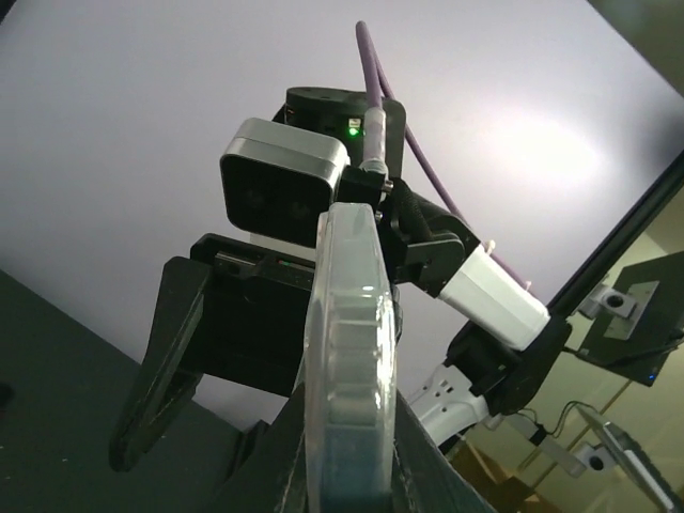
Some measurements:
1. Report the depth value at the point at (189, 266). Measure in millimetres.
About 179 mm
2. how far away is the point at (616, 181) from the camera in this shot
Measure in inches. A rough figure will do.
About 29 in
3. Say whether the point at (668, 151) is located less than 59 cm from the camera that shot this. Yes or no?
No
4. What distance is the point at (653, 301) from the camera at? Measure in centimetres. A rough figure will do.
About 68 cm
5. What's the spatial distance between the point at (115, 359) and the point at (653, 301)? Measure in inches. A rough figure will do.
About 34 in
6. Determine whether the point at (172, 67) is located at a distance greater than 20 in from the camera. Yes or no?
Yes
